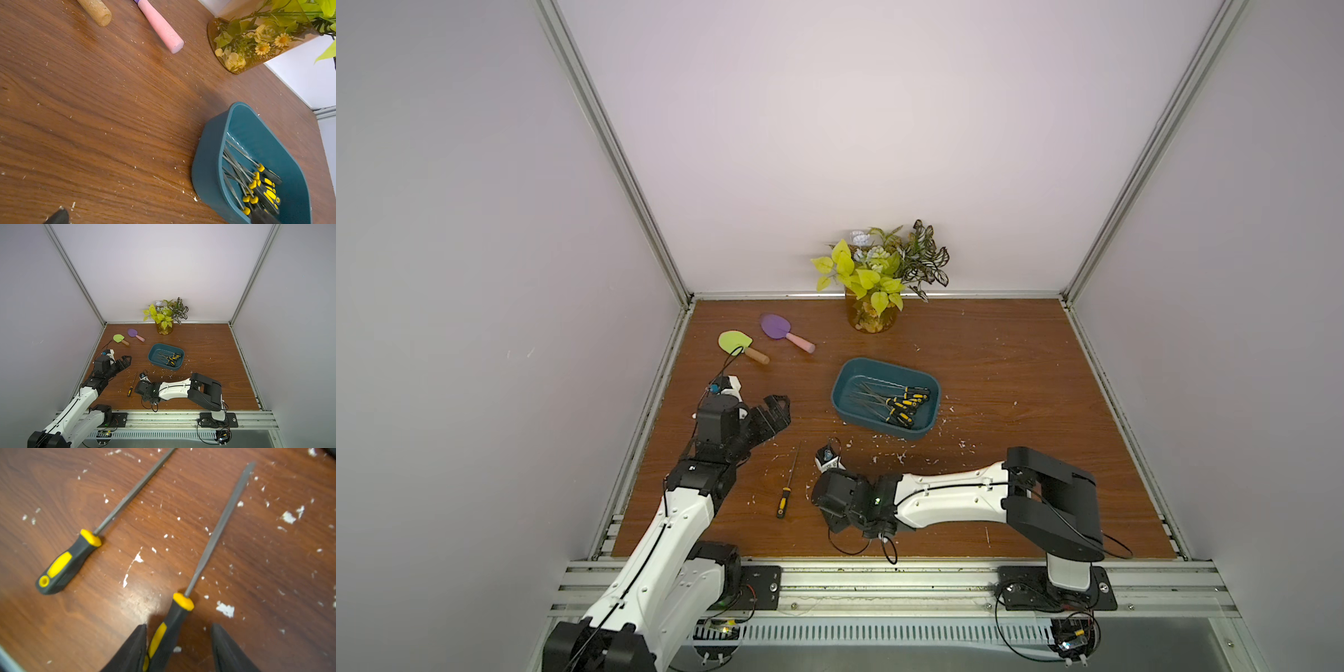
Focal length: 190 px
Along the gripper's pointing direction, how far is the fingertip plane from the teal storage box at (208, 172)? No need to be exact.
Answer: Close to 119 mm.
Does the teal storage box at (208, 172) appear on the left or right relative to the tool tip?
Answer: It's right for the teal storage box at (208, 172).
